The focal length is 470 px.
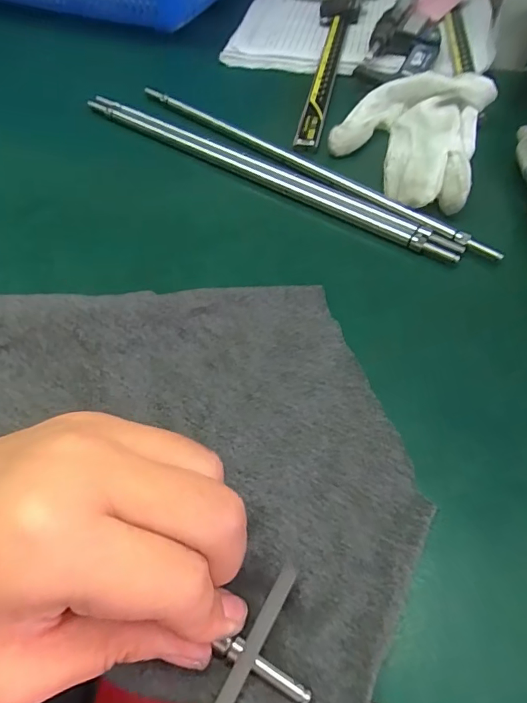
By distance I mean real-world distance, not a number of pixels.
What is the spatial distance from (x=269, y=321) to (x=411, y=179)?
0.13 meters

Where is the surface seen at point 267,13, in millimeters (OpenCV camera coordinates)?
(4, -320, 447)

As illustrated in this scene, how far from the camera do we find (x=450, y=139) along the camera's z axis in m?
0.29

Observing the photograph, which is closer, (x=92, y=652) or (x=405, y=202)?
(x=92, y=652)

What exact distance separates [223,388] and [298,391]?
32mm

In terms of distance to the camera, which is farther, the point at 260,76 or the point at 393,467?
the point at 260,76

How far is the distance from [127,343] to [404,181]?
0.601 feet

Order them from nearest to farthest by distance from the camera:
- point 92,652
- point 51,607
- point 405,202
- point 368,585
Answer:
point 51,607
point 92,652
point 368,585
point 405,202

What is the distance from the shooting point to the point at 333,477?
0.18 m

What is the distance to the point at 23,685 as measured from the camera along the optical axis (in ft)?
0.41

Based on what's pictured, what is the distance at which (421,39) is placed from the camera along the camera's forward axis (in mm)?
371

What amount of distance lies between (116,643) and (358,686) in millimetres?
71

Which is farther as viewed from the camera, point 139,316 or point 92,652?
point 139,316

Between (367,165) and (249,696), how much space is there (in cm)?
30.2

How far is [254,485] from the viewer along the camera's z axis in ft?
0.58

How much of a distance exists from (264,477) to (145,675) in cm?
7.2

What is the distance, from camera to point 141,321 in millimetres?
212

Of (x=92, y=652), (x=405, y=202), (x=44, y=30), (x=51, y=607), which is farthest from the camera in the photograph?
(x=44, y=30)

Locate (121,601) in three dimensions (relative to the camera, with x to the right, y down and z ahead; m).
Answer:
(-0.034, 0.060, 0.113)

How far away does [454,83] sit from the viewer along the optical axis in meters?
0.31

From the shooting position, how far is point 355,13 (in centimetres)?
42.2

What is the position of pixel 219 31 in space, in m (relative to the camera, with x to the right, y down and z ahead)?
(-0.040, -0.288, 0.427)

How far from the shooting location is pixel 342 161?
12.39 inches
